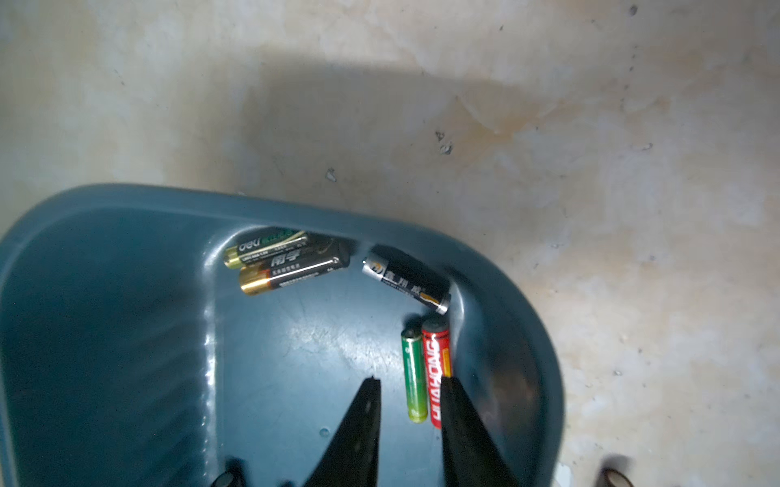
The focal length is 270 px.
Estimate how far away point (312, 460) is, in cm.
15.1
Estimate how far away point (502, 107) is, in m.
0.12
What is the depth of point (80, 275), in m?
0.08
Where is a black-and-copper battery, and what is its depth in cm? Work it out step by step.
Location: (321, 257)
Edge pixels: (239, 283), (345, 249)
Span in the image = √((345 − 239)² + (283 − 249)²) = 111 px
Physical span ≈ 4.9 cm
Depth = focal length × physical span / span in the image = 270 × 4.9 / 111 = 11.9 cm
